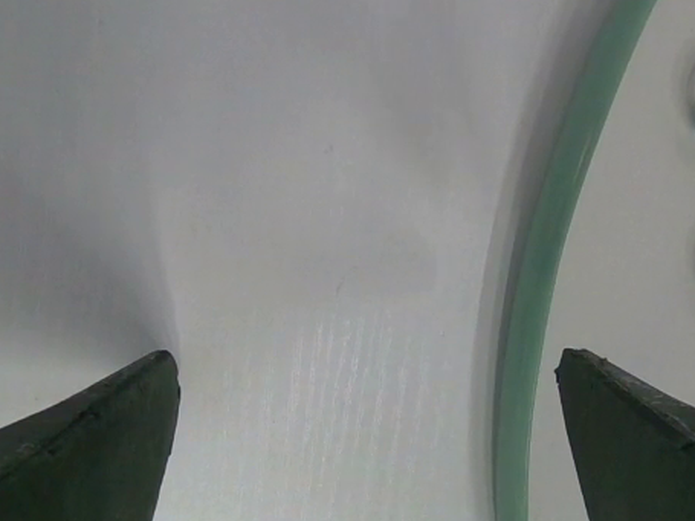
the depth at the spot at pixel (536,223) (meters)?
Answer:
0.169 m
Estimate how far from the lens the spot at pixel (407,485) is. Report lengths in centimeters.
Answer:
17.7 cm
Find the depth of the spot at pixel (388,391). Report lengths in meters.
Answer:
0.169 m
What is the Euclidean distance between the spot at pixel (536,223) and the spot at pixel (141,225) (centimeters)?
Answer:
9.7 cm
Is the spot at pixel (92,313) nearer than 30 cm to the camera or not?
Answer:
Yep
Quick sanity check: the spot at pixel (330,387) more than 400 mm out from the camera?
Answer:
Nope
